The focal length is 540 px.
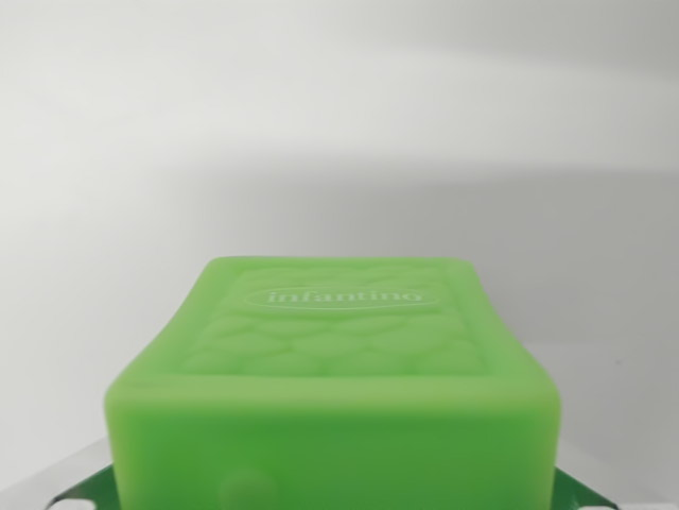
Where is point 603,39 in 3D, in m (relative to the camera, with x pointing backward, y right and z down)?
(-0.160, 0.075, -0.064)

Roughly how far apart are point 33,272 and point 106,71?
2.80 inches

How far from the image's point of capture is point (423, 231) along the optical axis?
0.176m

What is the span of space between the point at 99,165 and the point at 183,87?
0.121 feet

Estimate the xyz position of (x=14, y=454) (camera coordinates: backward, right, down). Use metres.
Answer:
(-0.200, -0.124, 0.073)

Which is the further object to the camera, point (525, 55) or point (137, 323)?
point (137, 323)

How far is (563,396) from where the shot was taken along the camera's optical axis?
192 millimetres

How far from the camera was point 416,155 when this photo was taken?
0.170m

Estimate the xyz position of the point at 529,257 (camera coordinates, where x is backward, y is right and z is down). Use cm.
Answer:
(-17.8, 6.0, 0.0)

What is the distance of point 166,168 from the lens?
0.171 metres

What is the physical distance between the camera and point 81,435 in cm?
19.8

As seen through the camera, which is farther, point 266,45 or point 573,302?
point 573,302

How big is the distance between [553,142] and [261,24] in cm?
9.6

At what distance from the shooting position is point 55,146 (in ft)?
0.555

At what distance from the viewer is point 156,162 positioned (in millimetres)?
170

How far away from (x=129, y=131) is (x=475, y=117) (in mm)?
107

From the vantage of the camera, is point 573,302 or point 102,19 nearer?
point 102,19

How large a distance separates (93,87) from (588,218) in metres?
0.160

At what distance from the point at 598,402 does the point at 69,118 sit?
0.659 feet

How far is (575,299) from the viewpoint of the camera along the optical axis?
18.2 centimetres

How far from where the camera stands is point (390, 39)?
6.31 inches
